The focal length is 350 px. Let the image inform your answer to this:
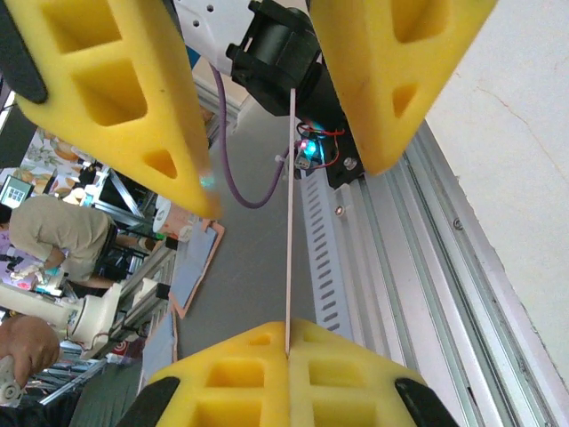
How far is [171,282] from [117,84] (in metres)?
0.67

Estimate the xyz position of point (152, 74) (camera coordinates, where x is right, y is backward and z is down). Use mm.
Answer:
(-23, -61, -24)

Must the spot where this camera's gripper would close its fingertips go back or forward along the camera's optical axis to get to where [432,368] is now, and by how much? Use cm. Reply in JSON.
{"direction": "forward", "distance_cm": 12.8}

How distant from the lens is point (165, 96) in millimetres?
63

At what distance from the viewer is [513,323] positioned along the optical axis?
0.20m

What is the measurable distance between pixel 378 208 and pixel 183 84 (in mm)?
259

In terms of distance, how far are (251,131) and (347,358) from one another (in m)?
0.61

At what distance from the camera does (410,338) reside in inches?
9.55

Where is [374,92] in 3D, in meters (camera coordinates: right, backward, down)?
(0.018, -0.067, -0.023)

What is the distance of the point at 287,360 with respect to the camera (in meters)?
0.07

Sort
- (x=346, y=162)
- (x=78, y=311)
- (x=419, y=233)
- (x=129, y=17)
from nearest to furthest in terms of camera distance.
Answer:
1. (x=129, y=17)
2. (x=419, y=233)
3. (x=346, y=162)
4. (x=78, y=311)

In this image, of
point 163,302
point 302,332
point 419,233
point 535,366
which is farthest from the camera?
point 163,302

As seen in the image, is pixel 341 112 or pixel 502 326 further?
pixel 341 112

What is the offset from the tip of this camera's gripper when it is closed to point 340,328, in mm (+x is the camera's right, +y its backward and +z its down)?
(48, -203, 64)

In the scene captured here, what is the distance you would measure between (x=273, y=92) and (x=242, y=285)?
0.25 metres

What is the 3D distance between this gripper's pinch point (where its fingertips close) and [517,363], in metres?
0.16

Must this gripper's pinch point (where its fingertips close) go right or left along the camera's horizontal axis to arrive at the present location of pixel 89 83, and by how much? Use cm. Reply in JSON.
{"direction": "left", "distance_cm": 3.6}

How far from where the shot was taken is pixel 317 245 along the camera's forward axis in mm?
366

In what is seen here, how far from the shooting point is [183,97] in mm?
78

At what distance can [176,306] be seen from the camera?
1.945 feet

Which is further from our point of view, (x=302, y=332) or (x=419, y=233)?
(x=419, y=233)

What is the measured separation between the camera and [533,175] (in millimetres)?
218

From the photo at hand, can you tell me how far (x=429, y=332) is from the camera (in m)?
0.23

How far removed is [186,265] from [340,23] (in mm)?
595

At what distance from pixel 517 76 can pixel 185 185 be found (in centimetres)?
28.2

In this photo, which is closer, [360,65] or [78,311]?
[360,65]

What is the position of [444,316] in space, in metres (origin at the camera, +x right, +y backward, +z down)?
(0.107, -0.229, 0.068)
